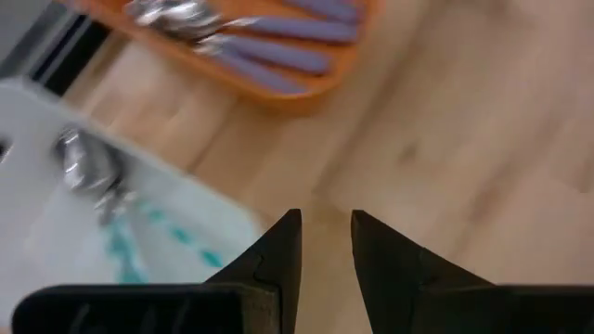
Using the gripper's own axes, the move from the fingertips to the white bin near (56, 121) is 0.179 m left, 0.017 m up and 0.108 m forward.
